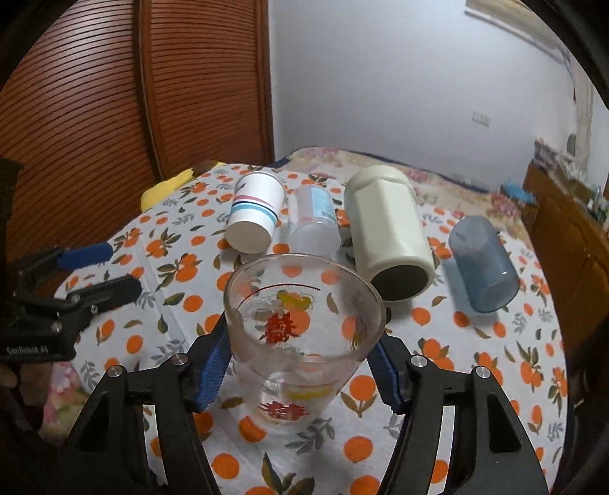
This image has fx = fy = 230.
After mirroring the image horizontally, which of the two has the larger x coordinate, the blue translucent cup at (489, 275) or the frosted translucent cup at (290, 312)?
the frosted translucent cup
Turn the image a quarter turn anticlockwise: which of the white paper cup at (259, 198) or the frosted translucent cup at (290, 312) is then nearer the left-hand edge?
the white paper cup
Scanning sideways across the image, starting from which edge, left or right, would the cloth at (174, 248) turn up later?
right
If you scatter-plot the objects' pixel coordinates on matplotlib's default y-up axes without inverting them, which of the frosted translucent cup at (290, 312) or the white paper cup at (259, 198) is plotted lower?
the white paper cup
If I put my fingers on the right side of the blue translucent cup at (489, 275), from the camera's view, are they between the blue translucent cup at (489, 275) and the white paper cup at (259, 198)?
no
